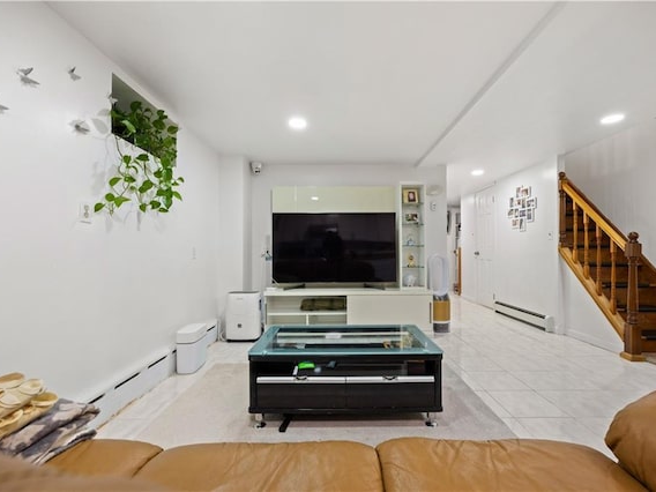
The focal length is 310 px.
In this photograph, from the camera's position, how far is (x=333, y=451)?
987mm

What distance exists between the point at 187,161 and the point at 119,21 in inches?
60.5

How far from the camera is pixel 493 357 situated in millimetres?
3122

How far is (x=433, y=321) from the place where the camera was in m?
4.13

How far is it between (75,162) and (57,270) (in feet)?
2.04

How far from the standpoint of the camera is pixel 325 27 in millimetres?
1774

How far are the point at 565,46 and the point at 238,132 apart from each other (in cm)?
282

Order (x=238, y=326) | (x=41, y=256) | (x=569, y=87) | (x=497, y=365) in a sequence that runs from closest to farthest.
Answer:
(x=41, y=256) → (x=569, y=87) → (x=497, y=365) → (x=238, y=326)

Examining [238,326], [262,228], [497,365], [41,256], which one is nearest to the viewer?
[41,256]

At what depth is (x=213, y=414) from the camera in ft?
6.83

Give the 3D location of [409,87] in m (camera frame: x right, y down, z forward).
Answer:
(0.64, -1.23, 2.41)

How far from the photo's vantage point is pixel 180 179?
8.48 feet

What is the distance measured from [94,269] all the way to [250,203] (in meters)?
2.67

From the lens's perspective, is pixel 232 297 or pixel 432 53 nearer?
pixel 432 53

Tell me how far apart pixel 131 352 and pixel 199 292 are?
1.23 metres

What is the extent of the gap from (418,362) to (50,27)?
2.85 meters

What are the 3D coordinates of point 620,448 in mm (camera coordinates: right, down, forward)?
(790, 546, 824)

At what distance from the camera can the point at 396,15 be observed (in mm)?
1677

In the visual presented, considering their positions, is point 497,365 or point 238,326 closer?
point 497,365

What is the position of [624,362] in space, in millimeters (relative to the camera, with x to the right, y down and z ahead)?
(2828, 1107, 2916)

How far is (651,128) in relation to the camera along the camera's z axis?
3565 mm

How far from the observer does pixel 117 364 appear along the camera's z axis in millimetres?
2119

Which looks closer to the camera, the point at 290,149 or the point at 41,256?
the point at 41,256
